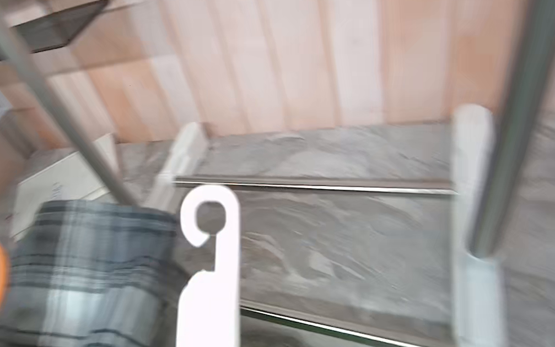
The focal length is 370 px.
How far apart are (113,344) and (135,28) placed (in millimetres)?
489

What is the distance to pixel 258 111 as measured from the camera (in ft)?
2.00

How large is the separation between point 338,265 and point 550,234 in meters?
0.19

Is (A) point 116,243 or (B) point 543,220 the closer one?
(A) point 116,243

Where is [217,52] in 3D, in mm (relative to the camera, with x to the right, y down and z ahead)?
(-95, -172, 559)

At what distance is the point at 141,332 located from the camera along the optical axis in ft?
0.74

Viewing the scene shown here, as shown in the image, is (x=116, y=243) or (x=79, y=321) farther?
(x=116, y=243)

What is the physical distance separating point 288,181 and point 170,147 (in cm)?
26.6

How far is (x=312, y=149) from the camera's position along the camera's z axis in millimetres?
564

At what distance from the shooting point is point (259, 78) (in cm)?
57.3

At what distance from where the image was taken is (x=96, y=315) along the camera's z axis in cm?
24.0

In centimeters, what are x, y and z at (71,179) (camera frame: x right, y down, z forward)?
(-39.9, 1.1, 65.1)

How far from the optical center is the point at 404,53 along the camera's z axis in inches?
19.58

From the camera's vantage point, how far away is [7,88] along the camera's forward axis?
2.233ft

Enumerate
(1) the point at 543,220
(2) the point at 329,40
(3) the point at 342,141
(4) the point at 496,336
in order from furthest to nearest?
(3) the point at 342,141 → (2) the point at 329,40 → (1) the point at 543,220 → (4) the point at 496,336

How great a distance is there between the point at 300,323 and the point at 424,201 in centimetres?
19.0

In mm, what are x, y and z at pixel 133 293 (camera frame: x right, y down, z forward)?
(-100, 77, 237)

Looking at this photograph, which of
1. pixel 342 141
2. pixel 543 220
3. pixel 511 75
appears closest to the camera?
pixel 511 75

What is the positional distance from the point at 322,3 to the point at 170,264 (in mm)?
361

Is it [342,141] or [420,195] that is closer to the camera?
[420,195]

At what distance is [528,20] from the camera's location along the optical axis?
216 mm

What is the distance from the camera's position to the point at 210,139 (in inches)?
25.52

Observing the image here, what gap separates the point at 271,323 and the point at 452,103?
34.7 centimetres
